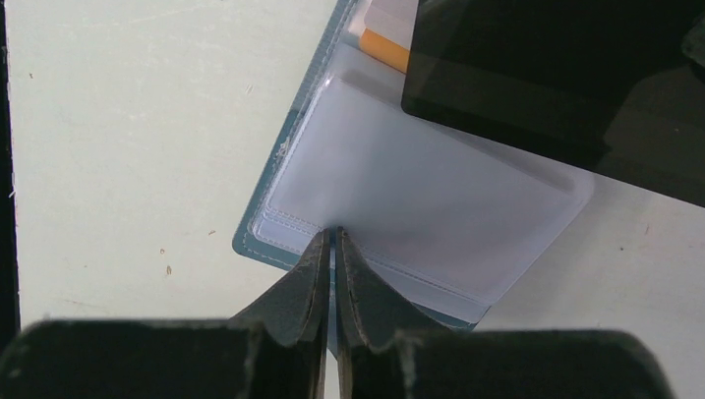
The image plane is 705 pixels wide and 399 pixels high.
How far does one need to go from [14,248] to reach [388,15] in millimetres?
158

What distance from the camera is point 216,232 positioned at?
0.154m

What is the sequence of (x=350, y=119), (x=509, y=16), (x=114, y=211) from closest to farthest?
(x=509, y=16), (x=350, y=119), (x=114, y=211)

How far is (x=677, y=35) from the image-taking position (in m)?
0.086

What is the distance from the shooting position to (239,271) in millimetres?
163

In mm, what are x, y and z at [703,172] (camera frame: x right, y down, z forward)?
(80, -6, 99)

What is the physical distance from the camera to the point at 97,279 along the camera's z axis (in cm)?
16.0

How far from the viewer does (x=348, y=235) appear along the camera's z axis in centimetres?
14.4

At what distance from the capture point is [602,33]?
0.296 feet

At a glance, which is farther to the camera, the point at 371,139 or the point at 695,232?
the point at 695,232

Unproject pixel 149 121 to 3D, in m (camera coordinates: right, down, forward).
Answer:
(-0.065, -0.025, 0.133)

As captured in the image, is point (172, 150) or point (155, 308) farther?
point (155, 308)

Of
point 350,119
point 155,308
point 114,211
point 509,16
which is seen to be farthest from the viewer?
point 155,308

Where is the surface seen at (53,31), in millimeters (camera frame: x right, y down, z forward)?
(-88, -49, 118)

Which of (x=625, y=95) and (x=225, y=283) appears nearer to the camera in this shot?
(x=625, y=95)

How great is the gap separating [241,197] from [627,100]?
0.115 metres

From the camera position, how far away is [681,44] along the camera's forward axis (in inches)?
3.35

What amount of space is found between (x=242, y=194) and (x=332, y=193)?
34 mm

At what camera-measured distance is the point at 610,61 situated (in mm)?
92

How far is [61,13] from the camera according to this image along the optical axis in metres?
0.116

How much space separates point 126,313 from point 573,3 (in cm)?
18.2

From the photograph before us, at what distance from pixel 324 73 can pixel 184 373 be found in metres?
0.108

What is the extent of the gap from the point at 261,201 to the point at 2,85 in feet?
0.287
